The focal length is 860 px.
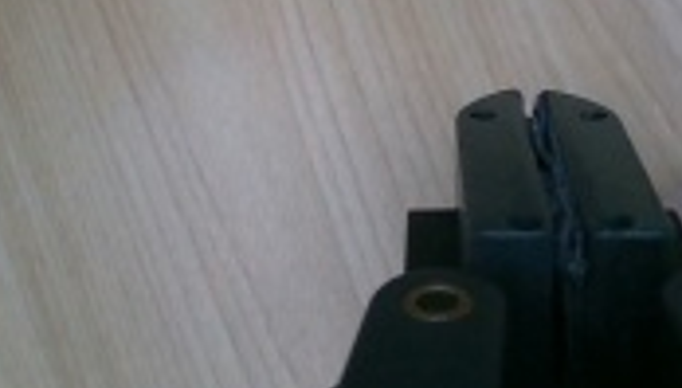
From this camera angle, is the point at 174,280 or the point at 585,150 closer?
the point at 585,150

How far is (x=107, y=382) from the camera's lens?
134 mm

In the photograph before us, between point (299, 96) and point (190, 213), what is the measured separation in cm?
2.4

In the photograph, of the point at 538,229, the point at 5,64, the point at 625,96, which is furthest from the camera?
the point at 5,64

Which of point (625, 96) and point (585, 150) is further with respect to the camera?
point (625, 96)

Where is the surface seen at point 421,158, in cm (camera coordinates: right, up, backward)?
(1.2, 0.5, -12.6)

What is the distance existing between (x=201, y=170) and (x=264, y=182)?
1.0 centimetres

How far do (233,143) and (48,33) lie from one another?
37 millimetres

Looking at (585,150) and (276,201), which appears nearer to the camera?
(585,150)

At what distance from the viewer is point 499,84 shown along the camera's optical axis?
0.124 metres

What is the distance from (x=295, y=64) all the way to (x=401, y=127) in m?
0.019

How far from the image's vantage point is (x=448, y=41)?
12.6 cm

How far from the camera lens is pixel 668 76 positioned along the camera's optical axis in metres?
0.118

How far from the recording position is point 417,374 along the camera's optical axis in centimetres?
6.3

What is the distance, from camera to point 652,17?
0.391 feet

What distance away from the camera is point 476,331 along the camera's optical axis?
6.7 cm

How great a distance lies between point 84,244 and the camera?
13.7 cm

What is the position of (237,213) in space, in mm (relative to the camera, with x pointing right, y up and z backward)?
(-15, -3, -132)

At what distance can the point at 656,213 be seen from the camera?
0.075 meters

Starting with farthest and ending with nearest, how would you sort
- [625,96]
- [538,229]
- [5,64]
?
[5,64]
[625,96]
[538,229]

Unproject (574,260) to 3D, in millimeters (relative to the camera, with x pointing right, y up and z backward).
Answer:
(21, -6, -76)

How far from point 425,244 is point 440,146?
0.134 ft
